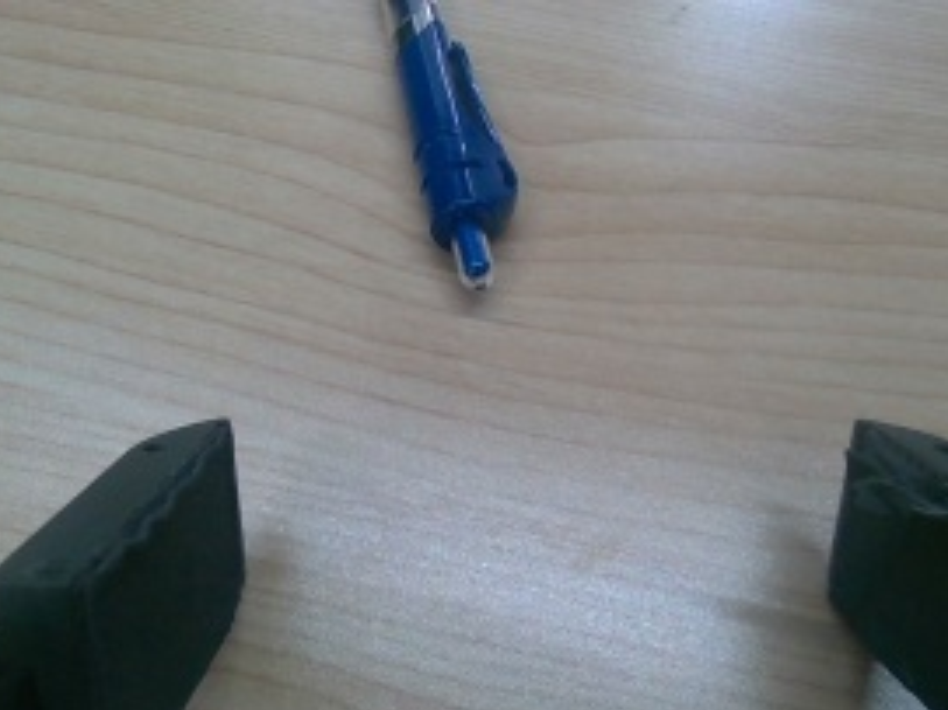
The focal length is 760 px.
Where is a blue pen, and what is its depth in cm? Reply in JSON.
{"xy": [470, 180], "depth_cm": 12.6}
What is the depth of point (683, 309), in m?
0.125
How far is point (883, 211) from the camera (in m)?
0.135
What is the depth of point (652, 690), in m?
0.097
